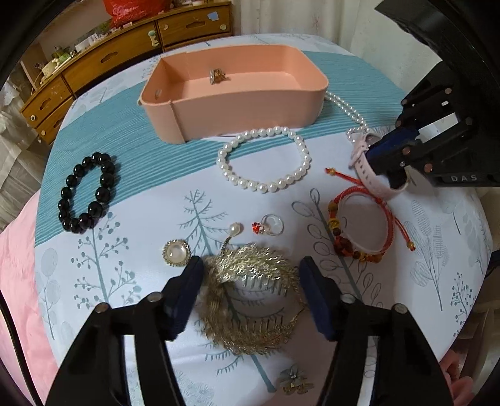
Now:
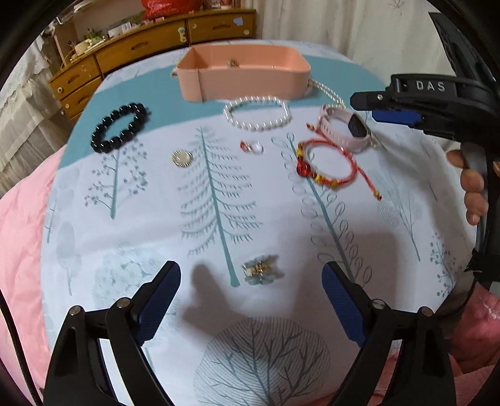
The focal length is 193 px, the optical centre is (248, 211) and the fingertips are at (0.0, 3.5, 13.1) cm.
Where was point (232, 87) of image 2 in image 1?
[224, 117]
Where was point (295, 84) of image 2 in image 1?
[309, 106]
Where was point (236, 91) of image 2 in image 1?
[229, 122]
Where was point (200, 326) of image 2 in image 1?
out of view
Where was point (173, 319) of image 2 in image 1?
out of view
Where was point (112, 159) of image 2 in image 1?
[89, 245]
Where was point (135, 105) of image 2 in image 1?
[100, 157]
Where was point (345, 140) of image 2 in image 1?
[382, 189]
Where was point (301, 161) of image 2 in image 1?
[339, 238]
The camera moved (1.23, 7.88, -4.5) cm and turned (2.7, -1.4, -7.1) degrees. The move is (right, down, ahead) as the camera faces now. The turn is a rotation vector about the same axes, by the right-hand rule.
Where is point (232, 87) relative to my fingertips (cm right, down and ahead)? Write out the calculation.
Match in image 1: (224, 117)
Lens distortion: too large to triangulate
Depth by eye ~ 20.0 cm
Right of the camera ~ -1.9 cm
Down from the camera ~ -15.2 cm
From the fingertips = (right, down, depth) - fingertips = (-1.9, -15.2, 20.0) - (0.0, 3.5, 13.1) = (-1.9, -18.7, 6.9) cm
If I closed now, would that point be between the fingertips? no
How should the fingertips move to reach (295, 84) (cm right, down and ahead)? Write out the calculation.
Match in image 1: (309, 106)
Lens distortion: too large to triangulate
Depth by eye ~ 19.5 cm
Right of the camera ~ 5.7 cm
Down from the camera ~ -15.8 cm
From the fingertips = (right, down, depth) - fingertips = (5.7, -15.8, 19.5) - (0.0, 3.5, 13.1) = (5.7, -19.3, 6.4) cm
If I closed now, would that point be between the fingertips? no
